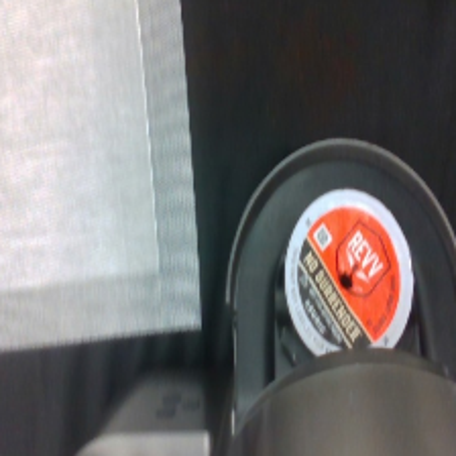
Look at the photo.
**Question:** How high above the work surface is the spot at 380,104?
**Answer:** approximately 0.0 cm

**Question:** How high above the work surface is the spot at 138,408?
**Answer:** approximately 9.3 cm

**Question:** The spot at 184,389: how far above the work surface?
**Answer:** approximately 6.1 cm

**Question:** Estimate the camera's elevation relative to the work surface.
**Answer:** approximately 49.2 cm

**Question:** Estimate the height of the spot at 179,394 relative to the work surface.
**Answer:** approximately 7.1 cm

